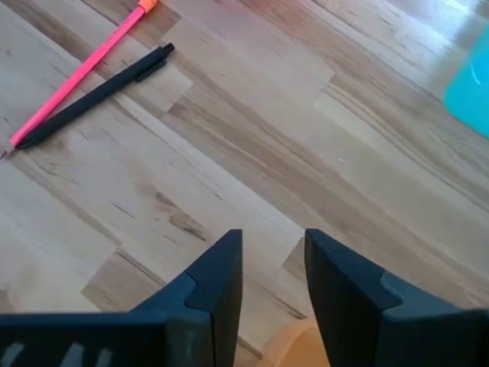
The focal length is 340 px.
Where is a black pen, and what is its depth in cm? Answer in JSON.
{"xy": [139, 71], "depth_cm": 27.4}
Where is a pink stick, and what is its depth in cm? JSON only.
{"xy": [98, 56], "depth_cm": 27.5}
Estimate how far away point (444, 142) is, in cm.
27.8
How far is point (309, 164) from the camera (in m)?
0.265
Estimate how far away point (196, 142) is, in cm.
26.4
